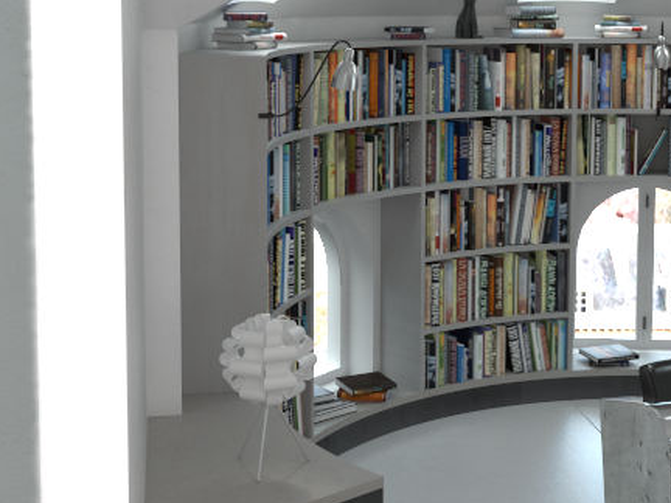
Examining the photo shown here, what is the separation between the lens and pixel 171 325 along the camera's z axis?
212 inches

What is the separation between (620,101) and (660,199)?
26.5m

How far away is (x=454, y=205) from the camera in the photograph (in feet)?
24.3

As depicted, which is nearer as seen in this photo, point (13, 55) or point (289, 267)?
point (13, 55)

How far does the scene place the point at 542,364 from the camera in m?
7.80

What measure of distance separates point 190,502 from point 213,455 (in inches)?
17.0

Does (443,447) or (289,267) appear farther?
(443,447)

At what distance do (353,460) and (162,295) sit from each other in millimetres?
1960

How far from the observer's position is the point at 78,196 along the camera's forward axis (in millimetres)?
2648

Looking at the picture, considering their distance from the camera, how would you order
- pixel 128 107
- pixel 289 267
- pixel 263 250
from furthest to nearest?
pixel 289 267, pixel 263 250, pixel 128 107

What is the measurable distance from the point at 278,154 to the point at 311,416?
1.32 metres

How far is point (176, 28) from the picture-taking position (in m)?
5.16

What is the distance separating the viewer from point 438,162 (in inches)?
290

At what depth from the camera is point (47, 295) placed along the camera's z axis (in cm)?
268

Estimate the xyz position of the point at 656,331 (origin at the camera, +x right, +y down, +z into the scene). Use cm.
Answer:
(789, 200, 3365)

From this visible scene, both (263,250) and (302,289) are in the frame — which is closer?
(263,250)

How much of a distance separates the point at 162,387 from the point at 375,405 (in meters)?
2.02

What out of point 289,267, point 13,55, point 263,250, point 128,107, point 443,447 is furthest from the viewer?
point 443,447

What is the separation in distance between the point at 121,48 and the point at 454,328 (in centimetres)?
508

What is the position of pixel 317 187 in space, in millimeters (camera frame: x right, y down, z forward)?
(-84, -311, 6676)

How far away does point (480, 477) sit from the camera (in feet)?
21.9

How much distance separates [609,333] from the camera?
33467mm

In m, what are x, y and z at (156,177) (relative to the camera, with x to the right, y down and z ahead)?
(-0.67, -0.28, 5.27)
